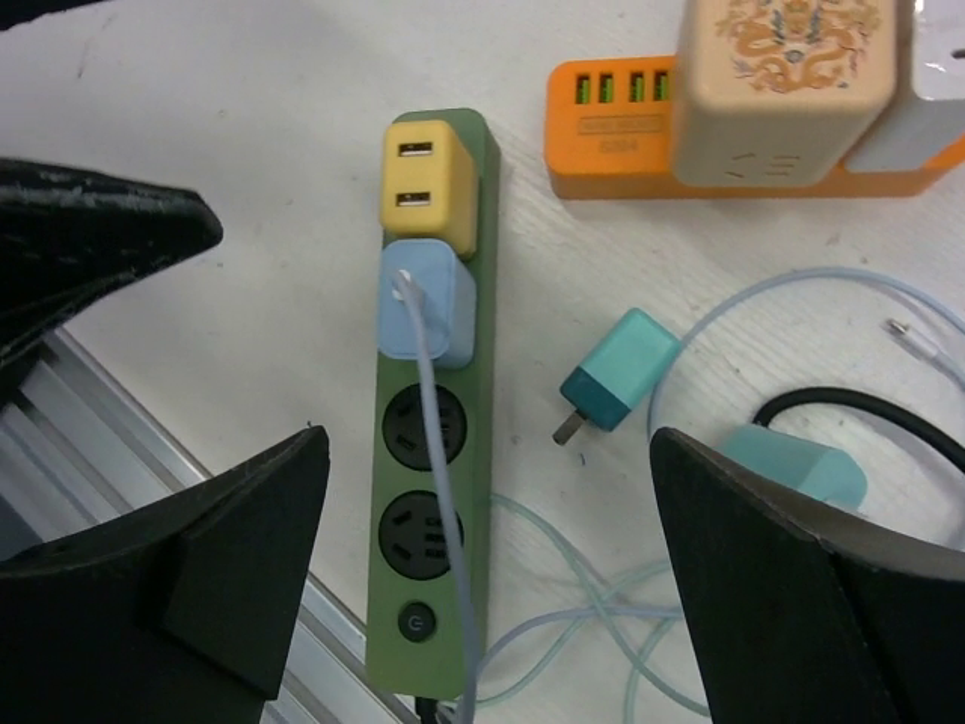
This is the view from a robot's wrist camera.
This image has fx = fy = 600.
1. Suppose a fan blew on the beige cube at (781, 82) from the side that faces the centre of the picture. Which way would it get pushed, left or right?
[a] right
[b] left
a
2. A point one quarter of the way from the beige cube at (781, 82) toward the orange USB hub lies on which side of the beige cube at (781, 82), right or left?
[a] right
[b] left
b
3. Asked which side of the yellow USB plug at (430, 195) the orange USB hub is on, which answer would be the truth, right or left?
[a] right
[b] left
a
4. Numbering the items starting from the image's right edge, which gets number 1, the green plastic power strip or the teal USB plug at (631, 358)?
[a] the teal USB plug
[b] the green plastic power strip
a
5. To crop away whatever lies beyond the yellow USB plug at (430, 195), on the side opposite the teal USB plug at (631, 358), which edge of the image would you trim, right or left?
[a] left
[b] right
a
